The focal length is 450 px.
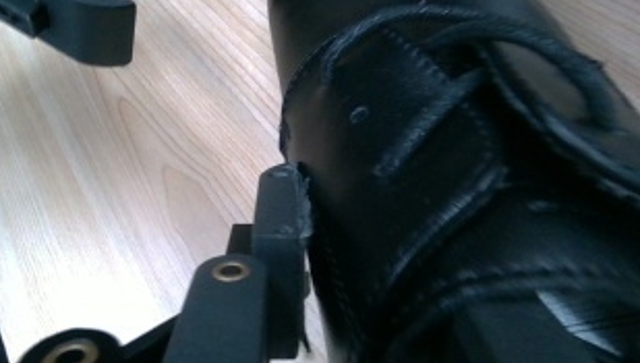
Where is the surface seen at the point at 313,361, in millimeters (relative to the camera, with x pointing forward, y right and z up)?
(170, -3, -68)

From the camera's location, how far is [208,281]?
69 millimetres

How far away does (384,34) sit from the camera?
10.0 centimetres

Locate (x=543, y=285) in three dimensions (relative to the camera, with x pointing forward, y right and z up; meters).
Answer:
(0.065, 0.031, -0.015)

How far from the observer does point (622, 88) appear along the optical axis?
162 mm

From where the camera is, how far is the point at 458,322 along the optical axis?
0.06 m

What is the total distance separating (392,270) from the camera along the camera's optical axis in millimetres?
71

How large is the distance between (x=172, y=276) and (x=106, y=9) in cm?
13.7

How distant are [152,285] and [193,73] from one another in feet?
0.36

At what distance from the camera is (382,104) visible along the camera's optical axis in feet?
0.29

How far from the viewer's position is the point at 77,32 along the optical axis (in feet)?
0.32

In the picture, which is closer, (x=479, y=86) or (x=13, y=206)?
(x=479, y=86)

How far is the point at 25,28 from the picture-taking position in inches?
3.81

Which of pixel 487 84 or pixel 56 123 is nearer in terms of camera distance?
pixel 487 84

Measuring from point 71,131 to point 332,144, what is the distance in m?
0.22

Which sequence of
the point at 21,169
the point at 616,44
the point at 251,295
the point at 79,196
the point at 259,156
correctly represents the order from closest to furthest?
1. the point at 251,295
2. the point at 616,44
3. the point at 259,156
4. the point at 79,196
5. the point at 21,169

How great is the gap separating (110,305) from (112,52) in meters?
0.14

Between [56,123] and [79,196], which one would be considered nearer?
[79,196]

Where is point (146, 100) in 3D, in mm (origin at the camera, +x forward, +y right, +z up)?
(240, -95, 44)

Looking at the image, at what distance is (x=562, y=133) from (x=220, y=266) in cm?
5.8

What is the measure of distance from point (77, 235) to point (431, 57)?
211 mm

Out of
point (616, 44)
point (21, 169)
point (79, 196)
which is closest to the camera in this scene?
point (616, 44)

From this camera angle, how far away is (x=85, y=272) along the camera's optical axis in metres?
0.22
